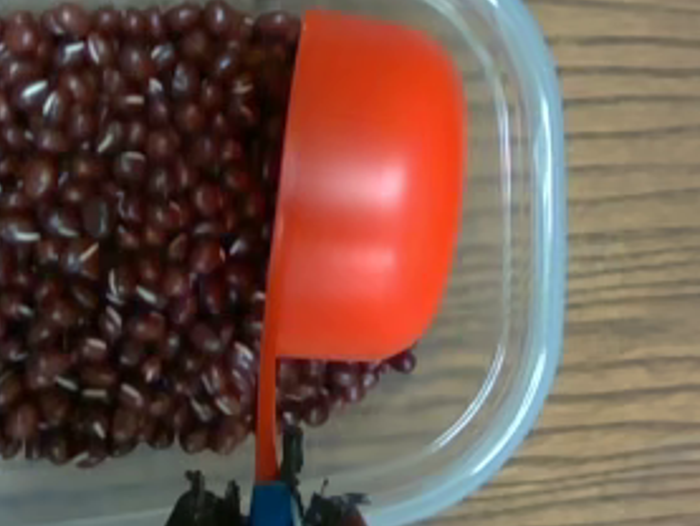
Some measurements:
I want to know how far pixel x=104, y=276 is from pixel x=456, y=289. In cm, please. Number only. 11.5
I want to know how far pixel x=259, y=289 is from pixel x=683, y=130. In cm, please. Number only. 16.3
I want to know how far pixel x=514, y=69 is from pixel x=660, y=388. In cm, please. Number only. 15.6
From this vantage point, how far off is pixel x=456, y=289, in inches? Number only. 9.6
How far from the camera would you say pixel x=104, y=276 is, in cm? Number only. 15.9
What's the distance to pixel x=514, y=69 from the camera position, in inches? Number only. 6.3
